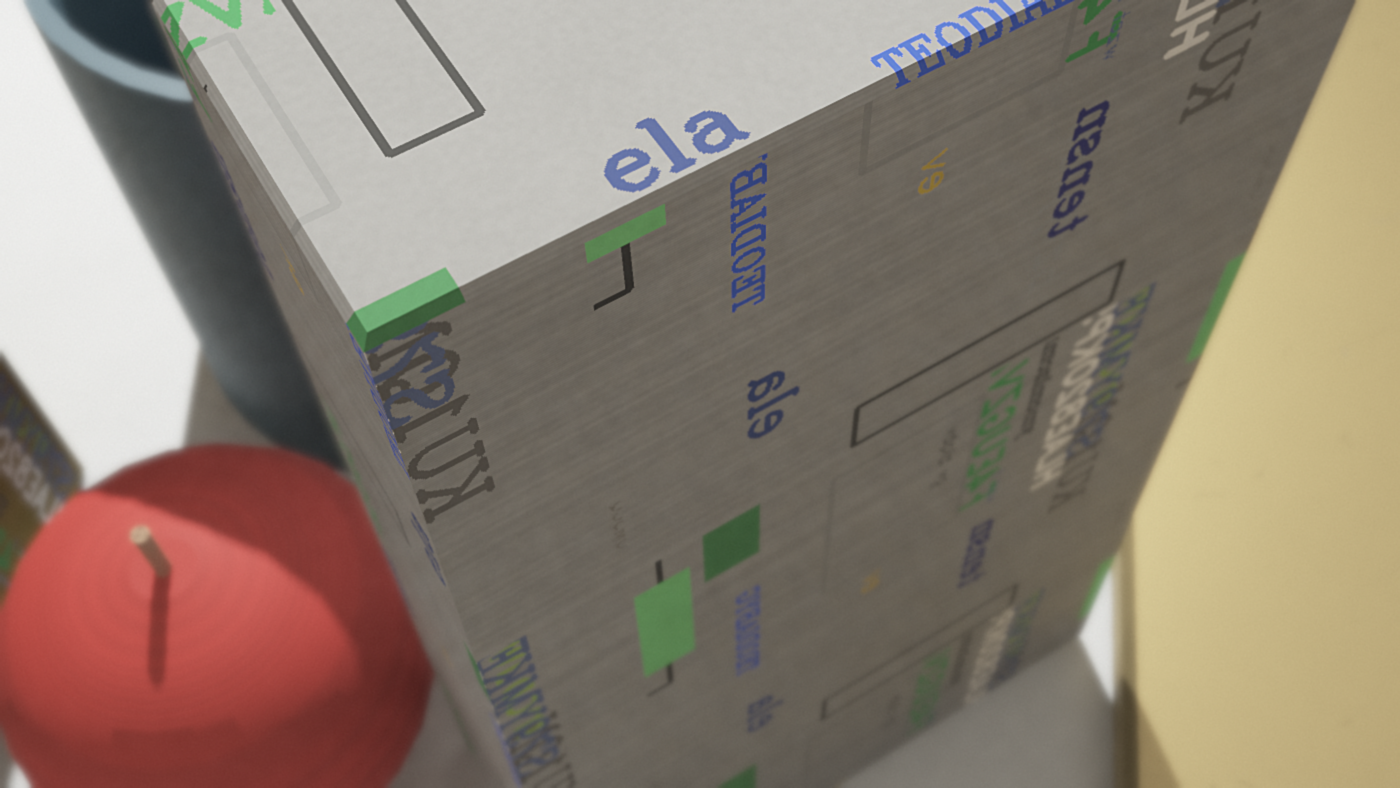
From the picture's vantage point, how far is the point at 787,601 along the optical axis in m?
0.185

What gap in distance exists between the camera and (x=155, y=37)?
0.894ft

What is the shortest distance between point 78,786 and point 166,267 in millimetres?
83

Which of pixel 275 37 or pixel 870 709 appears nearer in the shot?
pixel 275 37

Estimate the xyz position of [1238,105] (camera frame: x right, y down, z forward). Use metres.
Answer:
(0.050, -0.027, 0.152)

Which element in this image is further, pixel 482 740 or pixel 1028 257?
pixel 482 740

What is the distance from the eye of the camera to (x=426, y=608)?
0.182 meters

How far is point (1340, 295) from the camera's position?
29.2 centimetres

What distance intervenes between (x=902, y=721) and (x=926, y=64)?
0.498 ft

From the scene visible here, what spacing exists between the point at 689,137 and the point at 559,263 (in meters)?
0.013

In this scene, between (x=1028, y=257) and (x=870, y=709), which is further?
(x=870, y=709)

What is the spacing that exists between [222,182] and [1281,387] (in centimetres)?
17.8

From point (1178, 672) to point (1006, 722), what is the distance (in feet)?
0.093

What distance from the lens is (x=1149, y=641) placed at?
259 mm

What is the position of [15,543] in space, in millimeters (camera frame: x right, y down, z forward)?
(-114, 25, 272)

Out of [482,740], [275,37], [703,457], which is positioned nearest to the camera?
[275,37]

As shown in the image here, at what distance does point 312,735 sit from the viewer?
0.219 metres

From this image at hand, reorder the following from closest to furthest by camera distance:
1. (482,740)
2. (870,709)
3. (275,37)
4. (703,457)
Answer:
(275,37)
(703,457)
(482,740)
(870,709)

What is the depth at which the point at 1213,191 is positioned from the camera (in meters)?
0.164

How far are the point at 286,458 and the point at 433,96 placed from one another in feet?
0.430

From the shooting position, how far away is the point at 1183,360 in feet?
0.646

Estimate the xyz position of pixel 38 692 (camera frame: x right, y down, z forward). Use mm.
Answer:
(-88, 40, 217)

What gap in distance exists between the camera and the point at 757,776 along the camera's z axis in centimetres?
23.0
